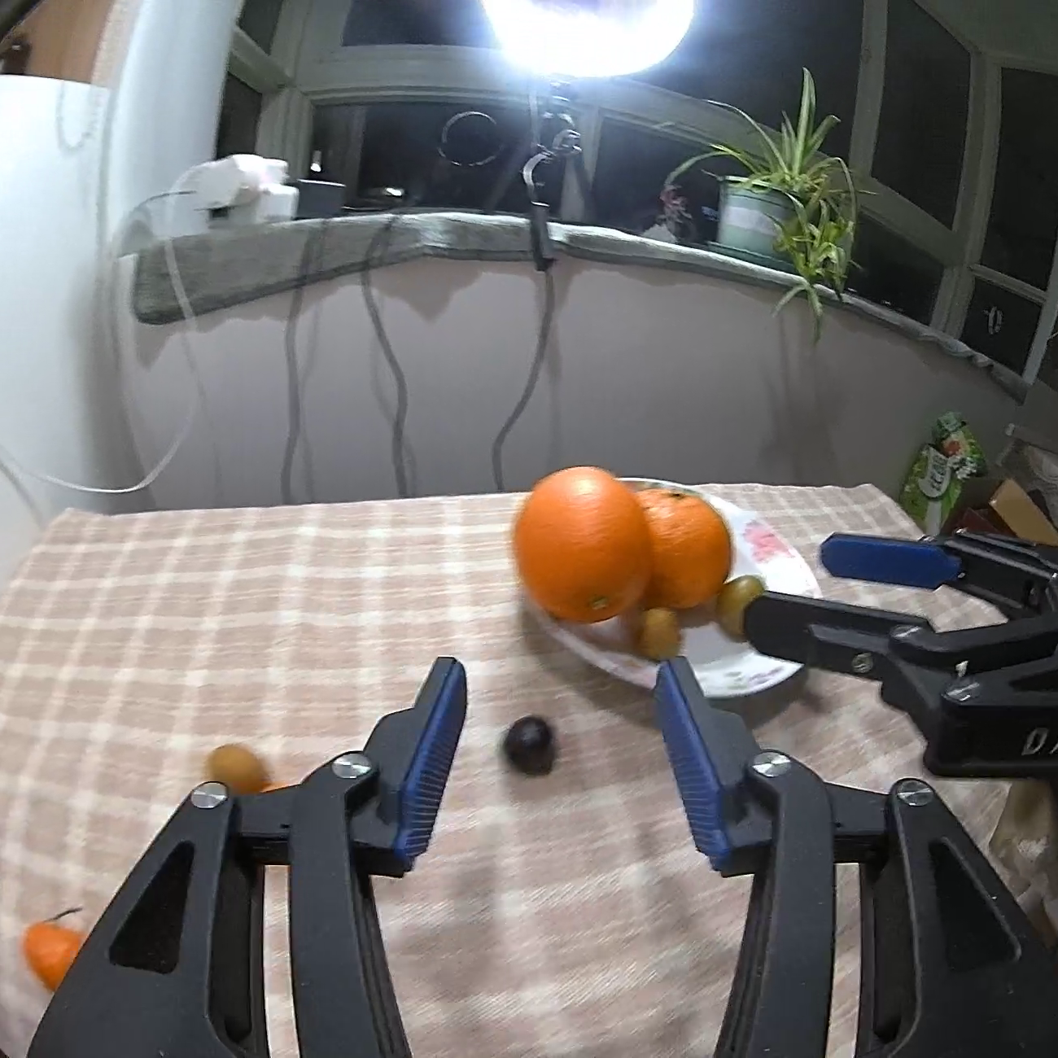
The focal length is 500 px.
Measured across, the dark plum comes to 0.9 inches.
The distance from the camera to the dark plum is 7.4 inches.
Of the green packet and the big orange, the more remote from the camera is the green packet.
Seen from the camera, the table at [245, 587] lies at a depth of 9.9 inches.
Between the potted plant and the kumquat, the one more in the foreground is the kumquat.
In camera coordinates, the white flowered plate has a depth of 11.7 inches.
